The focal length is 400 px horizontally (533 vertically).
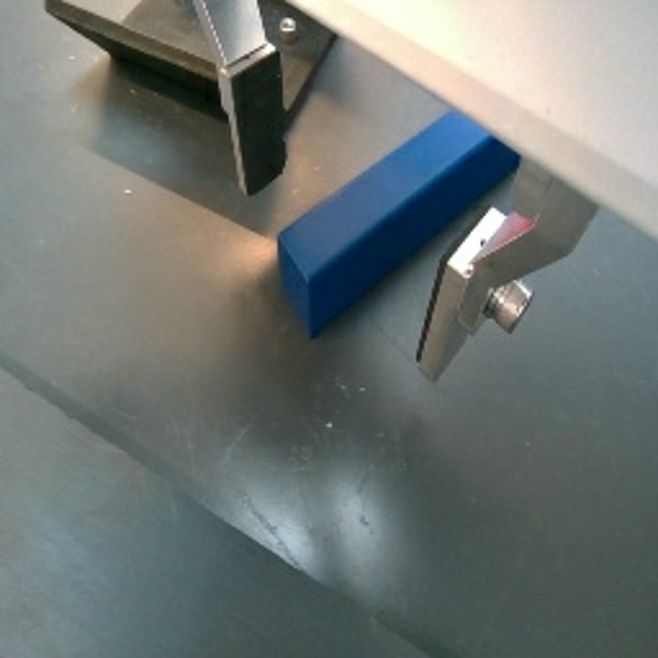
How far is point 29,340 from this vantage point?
0.546 feet

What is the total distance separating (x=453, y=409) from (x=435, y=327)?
0.145 feet

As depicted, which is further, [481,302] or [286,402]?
[286,402]

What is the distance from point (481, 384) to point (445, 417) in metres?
0.019

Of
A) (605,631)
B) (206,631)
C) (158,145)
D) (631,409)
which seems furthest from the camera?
(158,145)

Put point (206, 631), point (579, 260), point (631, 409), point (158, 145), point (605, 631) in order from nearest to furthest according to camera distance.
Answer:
point (206, 631)
point (605, 631)
point (631, 409)
point (579, 260)
point (158, 145)

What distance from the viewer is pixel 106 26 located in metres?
0.190

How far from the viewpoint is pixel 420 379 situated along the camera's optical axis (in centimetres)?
16.2

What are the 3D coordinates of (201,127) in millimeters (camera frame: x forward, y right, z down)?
(216, -65, -82)

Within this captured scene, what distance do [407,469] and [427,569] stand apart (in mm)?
26

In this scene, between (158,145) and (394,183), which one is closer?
(394,183)

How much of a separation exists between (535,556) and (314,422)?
0.085 meters

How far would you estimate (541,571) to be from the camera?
13.5cm

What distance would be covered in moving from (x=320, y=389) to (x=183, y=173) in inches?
4.43

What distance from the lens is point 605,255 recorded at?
7.33 inches

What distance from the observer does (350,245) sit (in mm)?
148

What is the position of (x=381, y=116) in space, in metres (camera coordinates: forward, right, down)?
(0.221, 0.033, -0.088)

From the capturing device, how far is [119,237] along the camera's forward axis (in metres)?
0.187

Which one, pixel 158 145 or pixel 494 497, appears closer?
pixel 494 497

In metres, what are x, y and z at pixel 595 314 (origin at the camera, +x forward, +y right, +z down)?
(0.174, 0.120, -0.005)

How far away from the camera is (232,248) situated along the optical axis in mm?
186

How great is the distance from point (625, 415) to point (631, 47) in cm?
14.0

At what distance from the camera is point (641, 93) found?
54mm
